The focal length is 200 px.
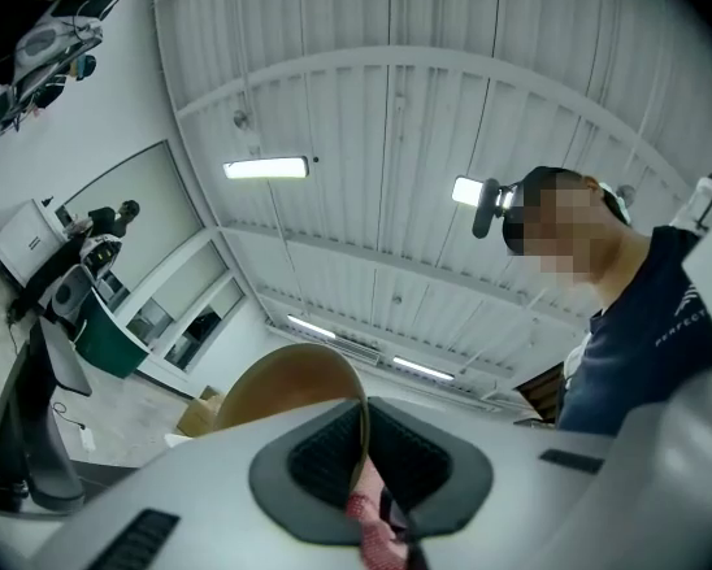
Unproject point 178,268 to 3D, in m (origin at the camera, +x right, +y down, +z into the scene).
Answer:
(-2.933, -0.337, 2.610)

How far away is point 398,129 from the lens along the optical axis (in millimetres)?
1429

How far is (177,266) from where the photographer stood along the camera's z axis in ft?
8.475

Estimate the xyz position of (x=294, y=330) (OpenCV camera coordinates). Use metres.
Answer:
(-1.716, 1.249, 5.200)

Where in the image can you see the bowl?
(286, 384)

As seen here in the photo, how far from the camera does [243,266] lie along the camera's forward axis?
12.630 feet

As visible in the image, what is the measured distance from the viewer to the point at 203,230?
2.952 metres

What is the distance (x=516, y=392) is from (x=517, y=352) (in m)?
1.456

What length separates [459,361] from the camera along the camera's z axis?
10.558 feet

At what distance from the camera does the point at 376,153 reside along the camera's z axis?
1.653m

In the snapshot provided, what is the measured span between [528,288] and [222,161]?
170.22 inches

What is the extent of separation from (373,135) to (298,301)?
3.439 metres

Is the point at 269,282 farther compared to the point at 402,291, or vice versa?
the point at 269,282

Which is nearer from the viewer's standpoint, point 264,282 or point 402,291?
point 402,291

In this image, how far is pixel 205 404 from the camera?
1.903 metres

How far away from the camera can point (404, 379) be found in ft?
13.776

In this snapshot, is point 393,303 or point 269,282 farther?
point 269,282

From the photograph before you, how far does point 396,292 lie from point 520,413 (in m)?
4.738
